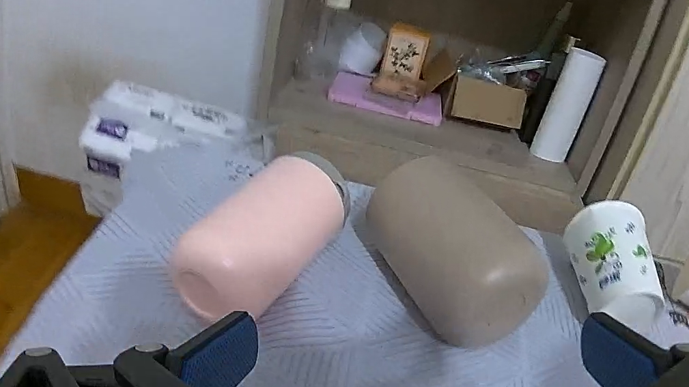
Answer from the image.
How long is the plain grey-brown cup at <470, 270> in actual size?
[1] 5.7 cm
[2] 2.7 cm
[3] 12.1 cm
[3] 12.1 cm

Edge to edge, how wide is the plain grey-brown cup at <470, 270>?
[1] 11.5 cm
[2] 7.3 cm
[2] 7.3 cm

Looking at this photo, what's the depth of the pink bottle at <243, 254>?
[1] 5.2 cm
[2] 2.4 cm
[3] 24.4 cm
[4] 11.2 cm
[3] 24.4 cm

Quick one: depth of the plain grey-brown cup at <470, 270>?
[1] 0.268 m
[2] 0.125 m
[1] 0.268 m

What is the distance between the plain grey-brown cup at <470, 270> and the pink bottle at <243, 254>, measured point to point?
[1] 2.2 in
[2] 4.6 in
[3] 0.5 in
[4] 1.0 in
[2] 4.6 in

